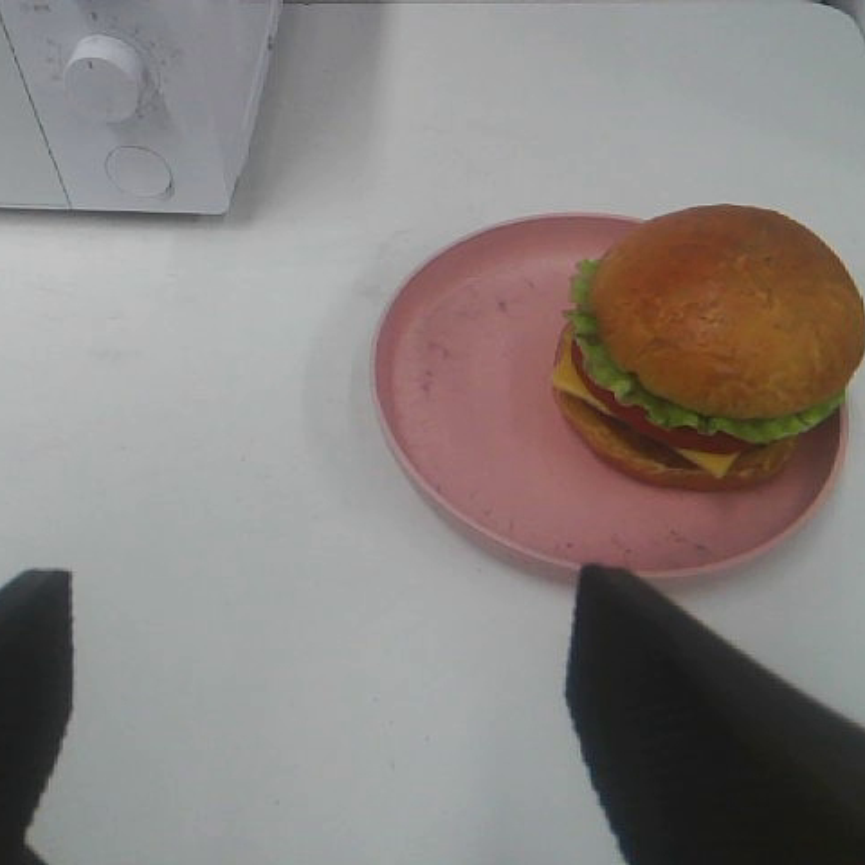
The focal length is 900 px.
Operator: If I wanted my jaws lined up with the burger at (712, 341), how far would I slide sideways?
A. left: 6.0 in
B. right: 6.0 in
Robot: B. right: 6.0 in
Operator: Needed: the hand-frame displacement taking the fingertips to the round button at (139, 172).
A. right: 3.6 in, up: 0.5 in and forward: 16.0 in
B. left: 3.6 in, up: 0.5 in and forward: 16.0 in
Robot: B. left: 3.6 in, up: 0.5 in and forward: 16.0 in
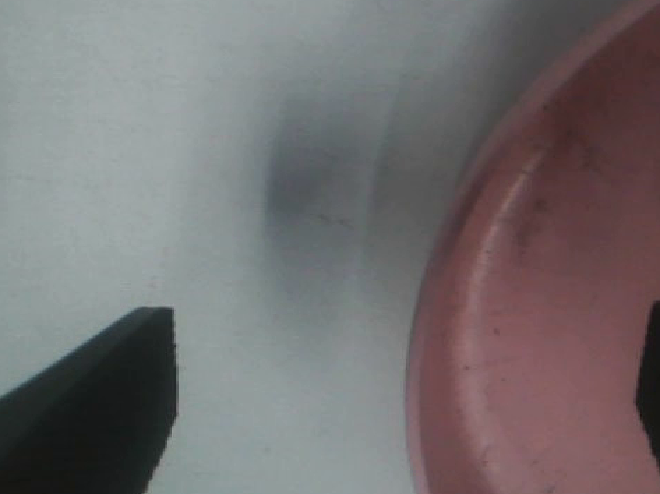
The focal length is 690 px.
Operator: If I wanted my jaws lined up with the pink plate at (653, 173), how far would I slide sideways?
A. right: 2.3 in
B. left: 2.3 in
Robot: A. right: 2.3 in
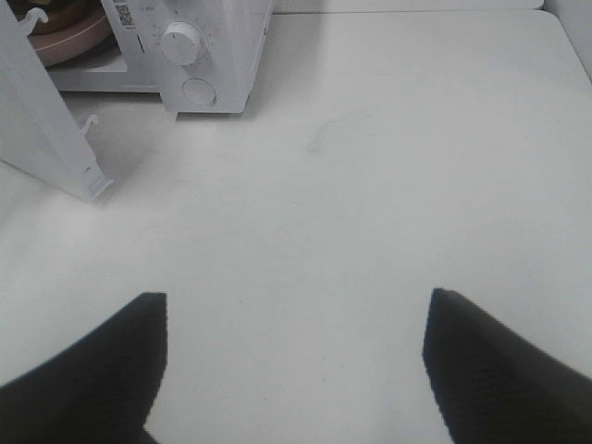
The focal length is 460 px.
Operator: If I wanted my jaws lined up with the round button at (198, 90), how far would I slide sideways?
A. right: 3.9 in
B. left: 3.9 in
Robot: B. left: 3.9 in
